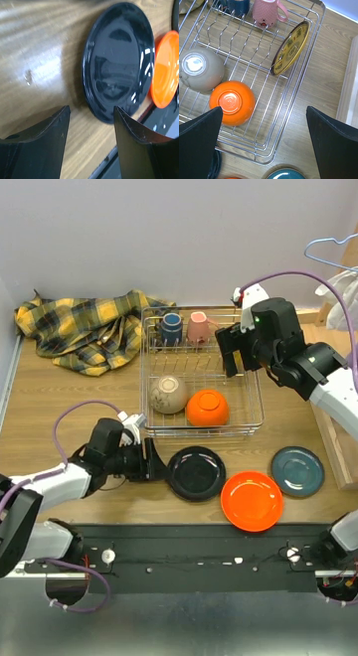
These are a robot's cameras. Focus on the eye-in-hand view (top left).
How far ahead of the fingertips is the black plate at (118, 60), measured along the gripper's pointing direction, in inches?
About 2.9 in.
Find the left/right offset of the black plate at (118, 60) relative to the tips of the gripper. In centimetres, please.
Right: 3.4 cm.
